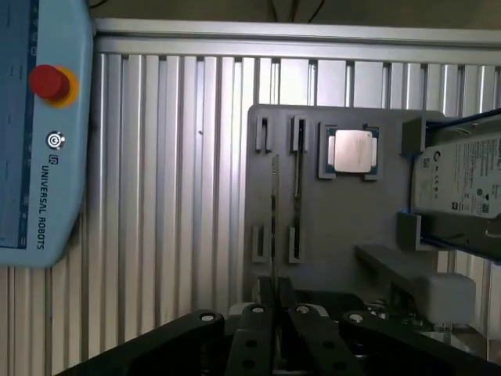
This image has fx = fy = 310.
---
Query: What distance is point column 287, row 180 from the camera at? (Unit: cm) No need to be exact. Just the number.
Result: 32
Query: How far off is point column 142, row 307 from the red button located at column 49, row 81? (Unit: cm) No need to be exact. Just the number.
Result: 24
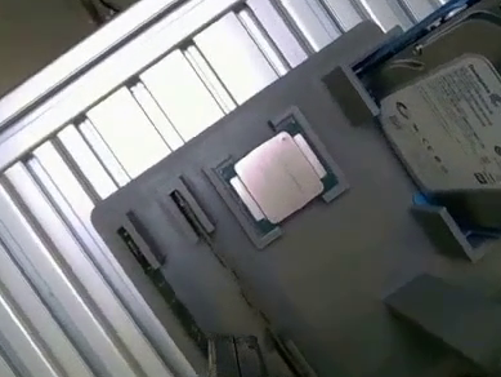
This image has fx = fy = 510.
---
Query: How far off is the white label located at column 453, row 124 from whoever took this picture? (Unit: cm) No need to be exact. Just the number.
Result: 23
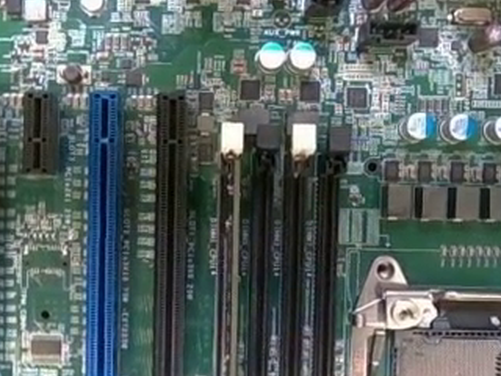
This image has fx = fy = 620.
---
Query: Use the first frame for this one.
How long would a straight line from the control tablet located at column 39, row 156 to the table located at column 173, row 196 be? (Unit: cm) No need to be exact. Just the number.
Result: 13
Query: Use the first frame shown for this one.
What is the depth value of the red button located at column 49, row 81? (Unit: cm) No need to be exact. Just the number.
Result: 26
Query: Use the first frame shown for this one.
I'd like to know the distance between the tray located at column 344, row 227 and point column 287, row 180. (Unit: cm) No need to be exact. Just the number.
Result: 8
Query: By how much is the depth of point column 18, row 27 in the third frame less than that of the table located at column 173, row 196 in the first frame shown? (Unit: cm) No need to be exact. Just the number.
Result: 14
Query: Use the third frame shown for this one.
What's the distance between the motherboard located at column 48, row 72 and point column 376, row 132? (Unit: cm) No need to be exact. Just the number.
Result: 11
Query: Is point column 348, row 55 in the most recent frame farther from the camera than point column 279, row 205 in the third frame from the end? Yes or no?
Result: No.
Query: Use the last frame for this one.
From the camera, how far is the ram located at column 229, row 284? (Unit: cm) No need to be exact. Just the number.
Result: 19
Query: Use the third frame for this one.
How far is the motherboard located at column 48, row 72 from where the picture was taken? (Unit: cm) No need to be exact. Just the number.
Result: 19
